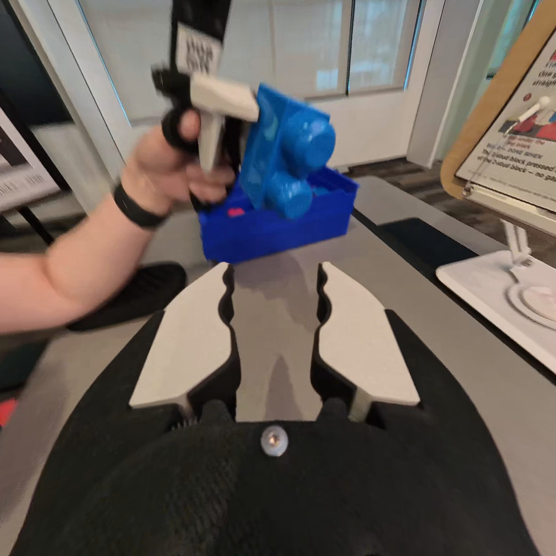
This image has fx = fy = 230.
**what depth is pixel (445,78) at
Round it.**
240 cm.

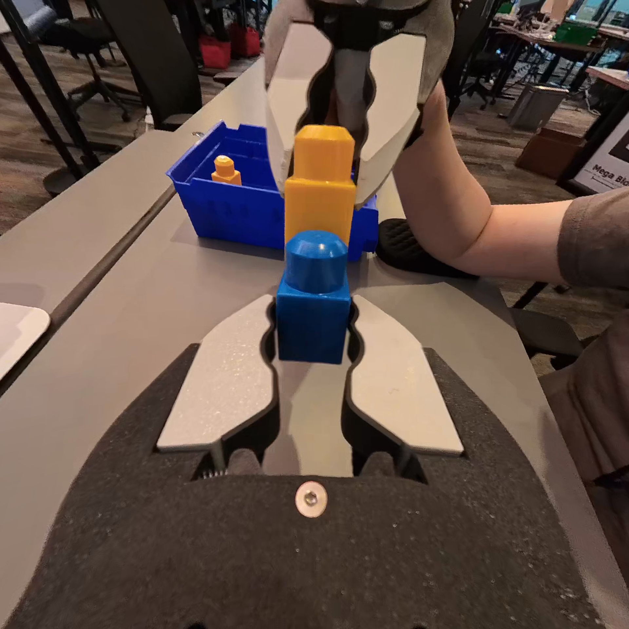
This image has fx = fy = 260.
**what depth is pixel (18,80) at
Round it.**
123 cm.

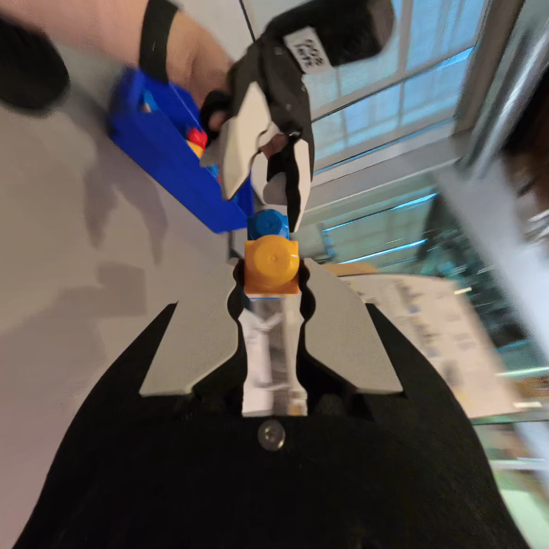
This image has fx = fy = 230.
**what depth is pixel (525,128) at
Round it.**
271 cm.

